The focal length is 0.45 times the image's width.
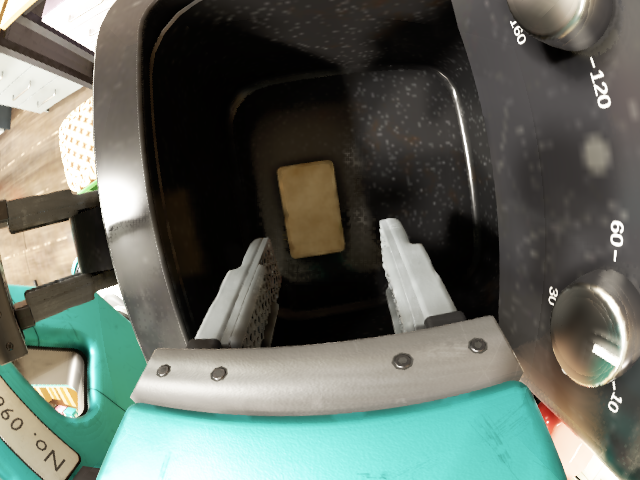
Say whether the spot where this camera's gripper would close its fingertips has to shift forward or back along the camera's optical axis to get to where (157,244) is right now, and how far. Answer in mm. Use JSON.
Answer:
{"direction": "back", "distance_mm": 49}

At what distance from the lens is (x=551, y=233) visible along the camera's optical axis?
2.88 inches

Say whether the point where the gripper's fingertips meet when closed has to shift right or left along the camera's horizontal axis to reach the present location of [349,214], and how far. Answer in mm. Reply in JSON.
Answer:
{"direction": "right", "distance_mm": 21}

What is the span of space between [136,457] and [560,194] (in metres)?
0.131

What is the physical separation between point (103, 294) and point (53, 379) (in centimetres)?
20.1

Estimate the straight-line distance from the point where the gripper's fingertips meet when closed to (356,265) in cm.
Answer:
10.0

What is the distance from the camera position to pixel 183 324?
0.111m

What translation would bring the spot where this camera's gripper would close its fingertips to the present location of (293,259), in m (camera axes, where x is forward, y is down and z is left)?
(0.092, 0.011, 0.027)

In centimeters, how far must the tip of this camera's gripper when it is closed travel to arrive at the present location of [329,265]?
9.6

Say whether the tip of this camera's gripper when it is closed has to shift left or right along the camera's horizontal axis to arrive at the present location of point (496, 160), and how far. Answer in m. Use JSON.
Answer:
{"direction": "right", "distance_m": 0.067}

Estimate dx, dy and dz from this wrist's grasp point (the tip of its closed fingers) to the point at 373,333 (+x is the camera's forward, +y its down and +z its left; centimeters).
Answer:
(5.0, 6.4, -3.6)

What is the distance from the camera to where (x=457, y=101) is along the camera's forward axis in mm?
226

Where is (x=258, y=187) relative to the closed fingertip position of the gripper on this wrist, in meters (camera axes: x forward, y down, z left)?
(0.082, -0.050, 0.056)

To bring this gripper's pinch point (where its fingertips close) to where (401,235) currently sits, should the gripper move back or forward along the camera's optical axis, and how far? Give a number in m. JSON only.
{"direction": "back", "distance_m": 0.029}

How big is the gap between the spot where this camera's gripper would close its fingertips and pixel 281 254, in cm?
9.9

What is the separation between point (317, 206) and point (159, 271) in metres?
0.140

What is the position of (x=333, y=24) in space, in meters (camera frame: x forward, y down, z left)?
(0.147, -0.137, -0.009)

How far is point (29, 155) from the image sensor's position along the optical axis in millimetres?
1051

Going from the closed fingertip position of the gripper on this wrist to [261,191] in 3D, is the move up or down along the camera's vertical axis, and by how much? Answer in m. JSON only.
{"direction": "up", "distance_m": 0.047}

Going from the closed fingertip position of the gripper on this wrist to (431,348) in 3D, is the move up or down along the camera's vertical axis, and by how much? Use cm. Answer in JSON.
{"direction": "down", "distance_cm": 1.8}
